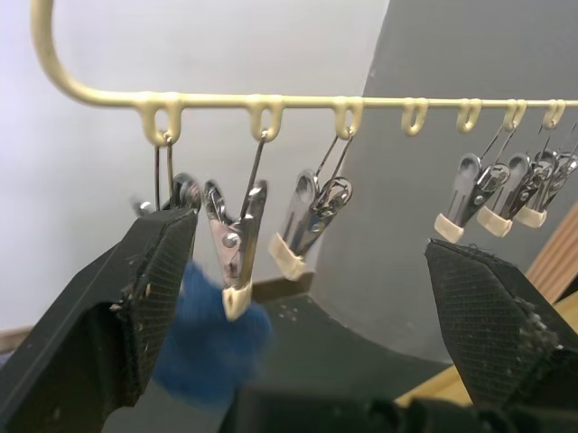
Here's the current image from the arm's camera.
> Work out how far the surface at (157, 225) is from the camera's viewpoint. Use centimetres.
~8.3 cm
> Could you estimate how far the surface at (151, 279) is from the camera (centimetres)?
~7.0 cm
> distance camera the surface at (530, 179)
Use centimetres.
~24.8 cm
